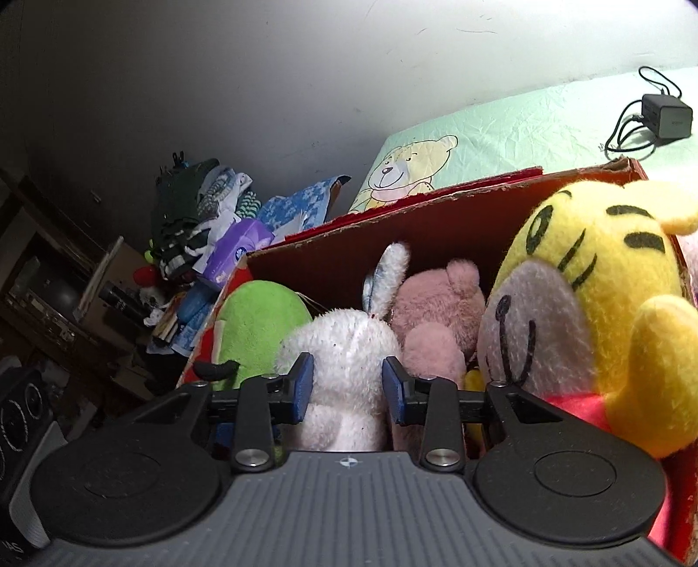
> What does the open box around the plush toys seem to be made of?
It seems to be made of cardboard.
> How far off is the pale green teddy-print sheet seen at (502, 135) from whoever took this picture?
0.391 meters
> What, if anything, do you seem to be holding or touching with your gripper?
A fluffy white plush toy appears to be between your gripper's fingers.
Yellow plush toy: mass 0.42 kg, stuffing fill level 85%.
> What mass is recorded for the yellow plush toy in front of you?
0.42 kg
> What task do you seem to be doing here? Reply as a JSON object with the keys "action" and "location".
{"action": "picking up or placing a plush toy", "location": "an open box of plush toys"}
